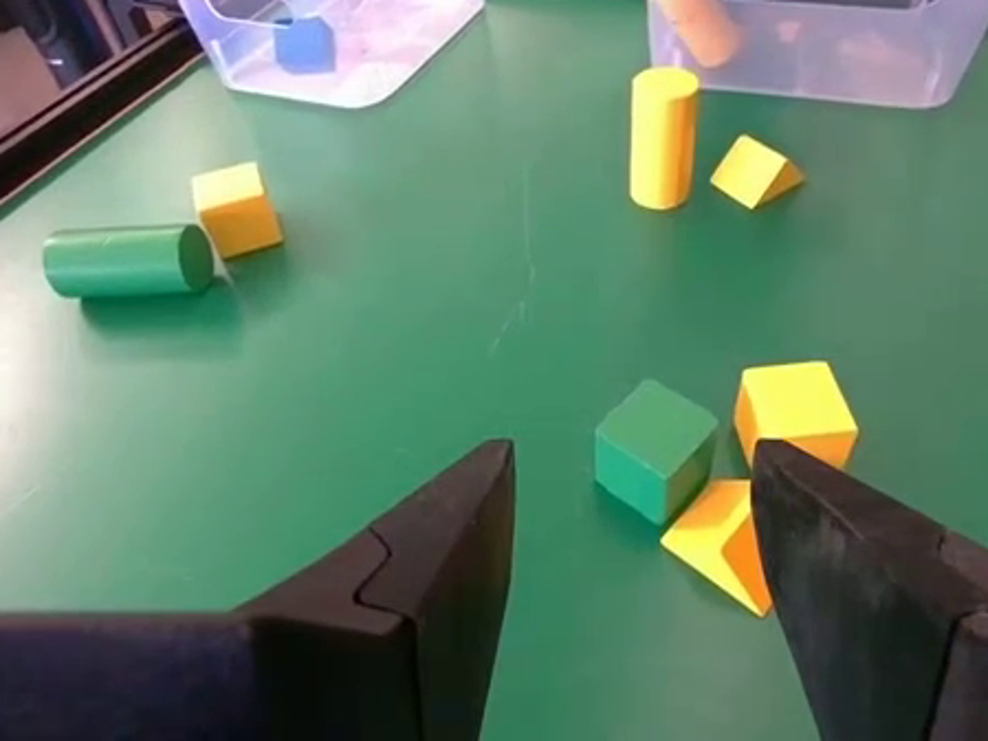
After a 5.5 cm push forward along its pointing axis, is the end effector still shy of the green cube at pixel [654, 445]? Return a boolean. -> True
In order to align with the green cube at pixel [654, 445], should the arm translate left or right? -> right
